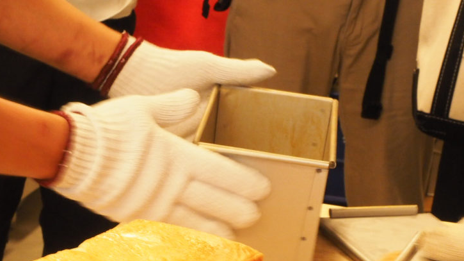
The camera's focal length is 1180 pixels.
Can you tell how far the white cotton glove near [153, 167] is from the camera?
117 centimetres
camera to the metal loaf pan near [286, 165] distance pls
127 centimetres
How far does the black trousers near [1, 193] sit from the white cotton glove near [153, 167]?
52 centimetres
